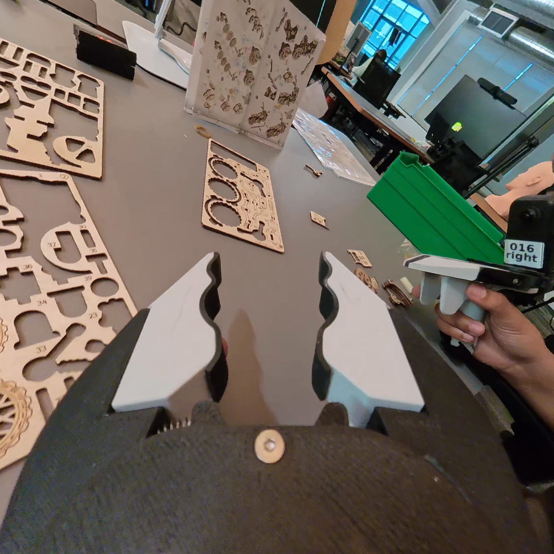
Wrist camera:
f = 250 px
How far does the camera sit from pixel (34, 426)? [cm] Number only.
10.4
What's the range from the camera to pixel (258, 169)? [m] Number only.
0.346
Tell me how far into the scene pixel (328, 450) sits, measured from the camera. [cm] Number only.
5.0
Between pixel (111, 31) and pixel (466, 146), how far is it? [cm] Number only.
335.1
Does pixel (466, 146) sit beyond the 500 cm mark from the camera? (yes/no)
no
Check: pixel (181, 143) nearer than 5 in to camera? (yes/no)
no
